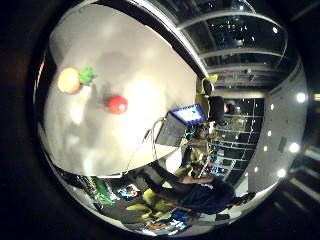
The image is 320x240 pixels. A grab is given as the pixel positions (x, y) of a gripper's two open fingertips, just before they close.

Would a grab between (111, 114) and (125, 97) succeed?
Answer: Yes

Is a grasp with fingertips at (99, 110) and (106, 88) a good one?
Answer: No

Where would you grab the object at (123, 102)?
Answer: [[113, 115], [122, 95]]

